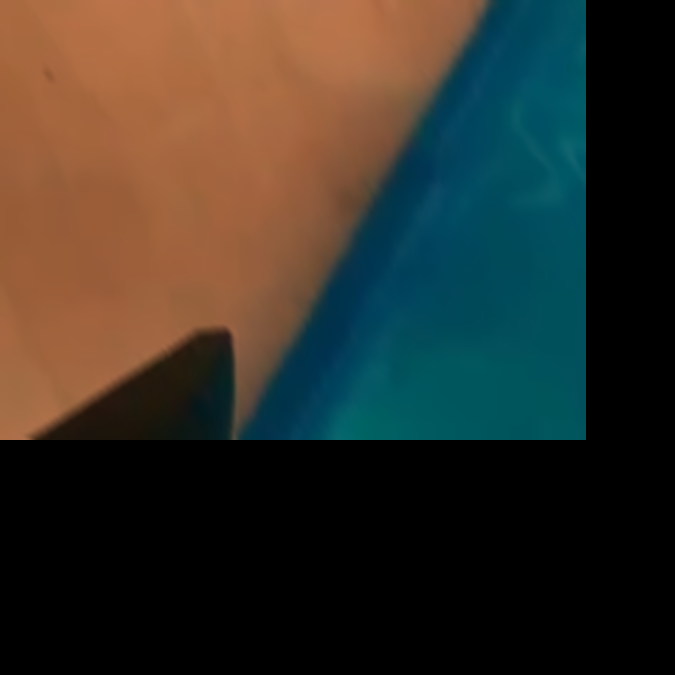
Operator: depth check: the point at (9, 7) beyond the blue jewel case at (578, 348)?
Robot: No.
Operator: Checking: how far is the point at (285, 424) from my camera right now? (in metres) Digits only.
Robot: 0.137
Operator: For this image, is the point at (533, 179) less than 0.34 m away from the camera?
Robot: Yes.
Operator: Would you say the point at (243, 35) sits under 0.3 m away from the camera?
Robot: Yes.
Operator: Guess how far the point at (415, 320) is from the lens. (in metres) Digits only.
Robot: 0.140
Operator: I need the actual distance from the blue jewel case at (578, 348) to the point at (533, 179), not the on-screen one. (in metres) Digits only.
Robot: 0.031
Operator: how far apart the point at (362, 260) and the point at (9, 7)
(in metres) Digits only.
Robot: 0.061
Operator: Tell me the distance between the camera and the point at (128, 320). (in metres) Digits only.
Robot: 0.130
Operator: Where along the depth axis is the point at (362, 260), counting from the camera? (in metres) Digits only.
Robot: 0.139
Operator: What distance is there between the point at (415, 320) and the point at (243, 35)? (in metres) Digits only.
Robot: 0.050
